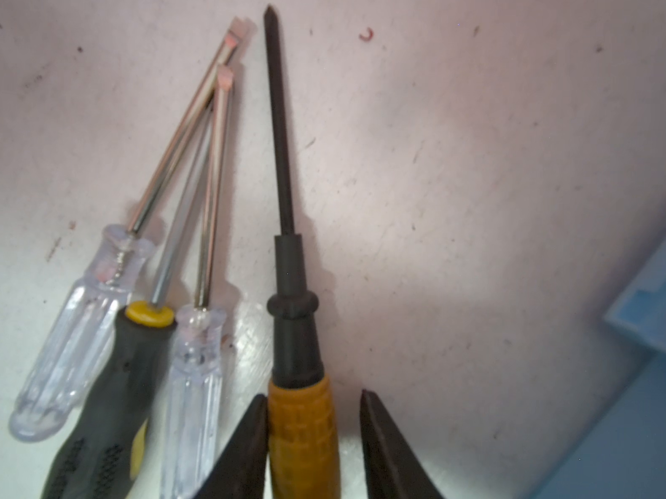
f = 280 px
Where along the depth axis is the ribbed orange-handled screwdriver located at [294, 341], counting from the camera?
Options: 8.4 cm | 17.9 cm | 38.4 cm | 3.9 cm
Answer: 8.4 cm
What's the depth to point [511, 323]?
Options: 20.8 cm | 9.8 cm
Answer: 9.8 cm
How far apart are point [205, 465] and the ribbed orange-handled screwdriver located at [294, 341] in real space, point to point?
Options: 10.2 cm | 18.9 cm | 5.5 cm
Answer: 5.5 cm
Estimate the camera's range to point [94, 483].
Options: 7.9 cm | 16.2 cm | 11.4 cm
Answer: 7.9 cm
